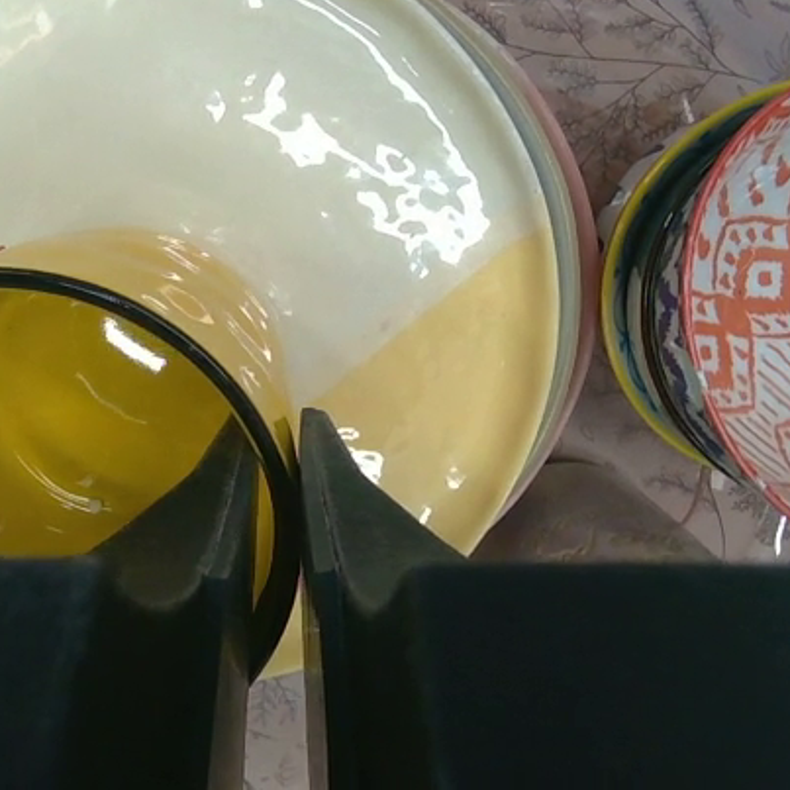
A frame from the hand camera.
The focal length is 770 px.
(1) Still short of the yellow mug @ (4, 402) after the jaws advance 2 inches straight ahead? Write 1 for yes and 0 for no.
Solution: 0
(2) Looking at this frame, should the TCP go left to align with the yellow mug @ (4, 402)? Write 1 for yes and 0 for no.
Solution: 1
